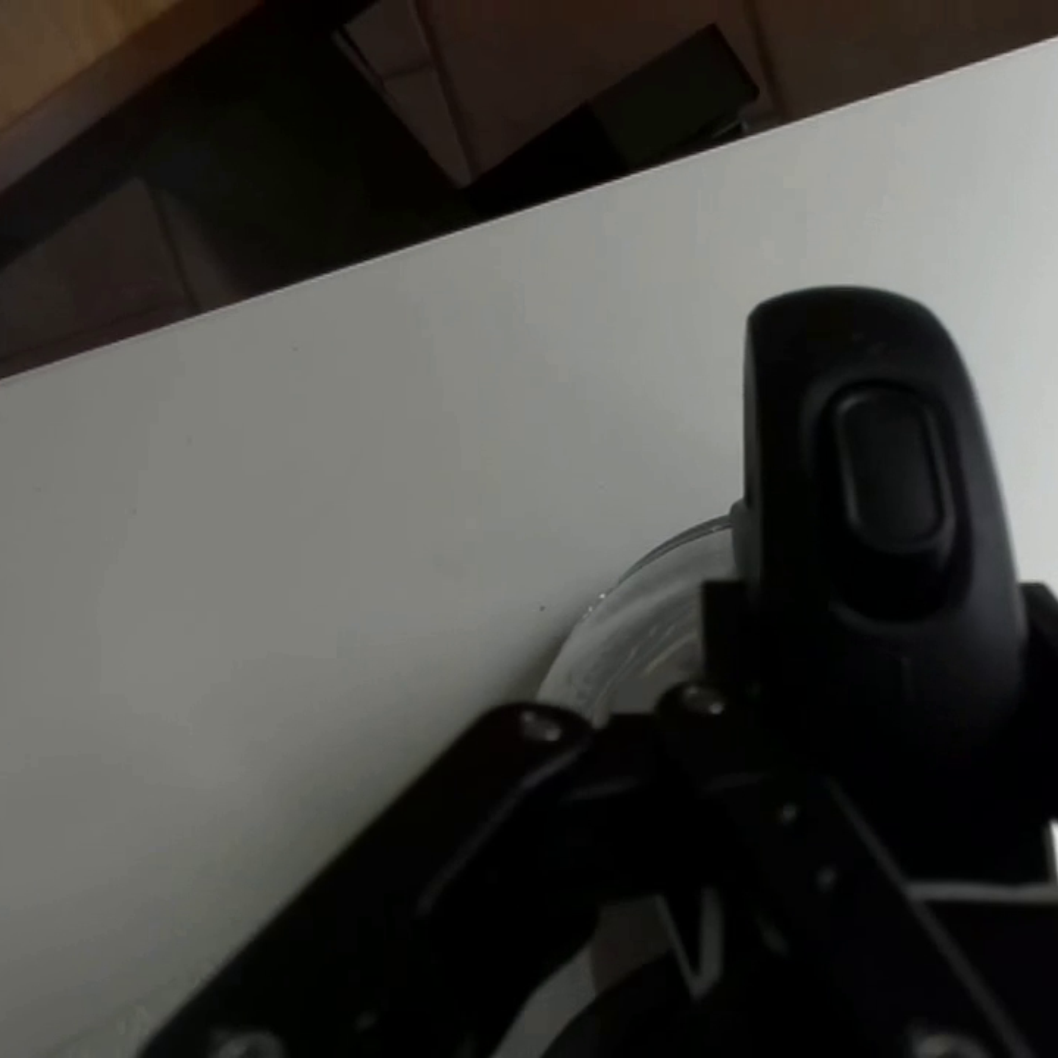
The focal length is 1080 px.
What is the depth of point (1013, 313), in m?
0.360
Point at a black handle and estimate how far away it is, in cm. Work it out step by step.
Pixel: (877, 570)
Edges: (747, 590), (1010, 549)
Span in the image = sqrt((1010 - 747)^2 + (590 - 549)^2) = 266 px
Real span ≈ 3.6 cm
Depth = focal length * real span / span in the image = 1080 * 3.6 / 266 = 14.6 cm
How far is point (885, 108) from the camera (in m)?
0.352
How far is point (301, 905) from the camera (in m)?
0.093
